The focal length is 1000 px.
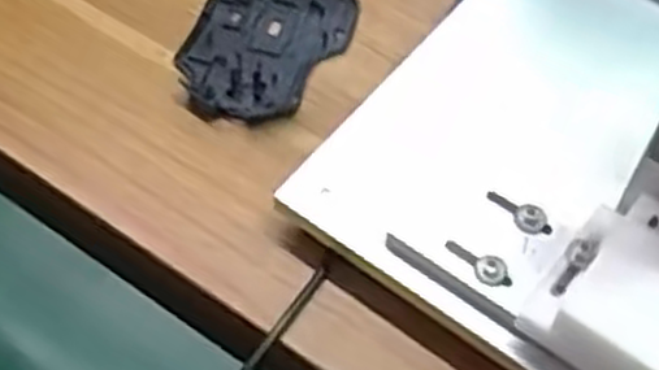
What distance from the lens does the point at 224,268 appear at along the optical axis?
42.3 cm

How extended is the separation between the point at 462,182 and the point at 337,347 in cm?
8.5

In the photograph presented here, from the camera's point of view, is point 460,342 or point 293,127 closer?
point 460,342

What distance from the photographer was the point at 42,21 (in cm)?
48.8

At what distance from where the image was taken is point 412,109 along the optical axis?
1.449 ft

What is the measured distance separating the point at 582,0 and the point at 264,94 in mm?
162

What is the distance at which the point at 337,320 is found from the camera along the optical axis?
16.60 inches

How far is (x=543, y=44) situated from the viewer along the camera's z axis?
473mm

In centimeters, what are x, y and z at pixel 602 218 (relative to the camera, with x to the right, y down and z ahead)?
(10.4, 1.3, 38.8)

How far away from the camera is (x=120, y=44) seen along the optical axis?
19.02 inches

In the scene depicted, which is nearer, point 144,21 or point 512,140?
point 512,140

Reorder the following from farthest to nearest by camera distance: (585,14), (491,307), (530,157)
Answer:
(585,14) → (530,157) → (491,307)

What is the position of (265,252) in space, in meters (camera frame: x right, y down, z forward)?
(-0.027, 0.029, 0.431)

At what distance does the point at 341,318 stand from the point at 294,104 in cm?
10.8

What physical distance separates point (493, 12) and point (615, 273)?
6.76 inches

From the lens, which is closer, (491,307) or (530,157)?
(491,307)

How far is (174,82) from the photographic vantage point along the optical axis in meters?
0.47

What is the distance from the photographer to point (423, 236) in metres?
0.40

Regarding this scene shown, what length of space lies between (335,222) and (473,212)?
0.183 feet

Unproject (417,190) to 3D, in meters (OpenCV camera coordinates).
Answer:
(0.036, 0.002, 0.413)

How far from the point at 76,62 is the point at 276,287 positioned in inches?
5.92

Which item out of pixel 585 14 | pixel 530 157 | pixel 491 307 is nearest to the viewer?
pixel 491 307

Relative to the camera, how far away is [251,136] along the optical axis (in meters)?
0.46
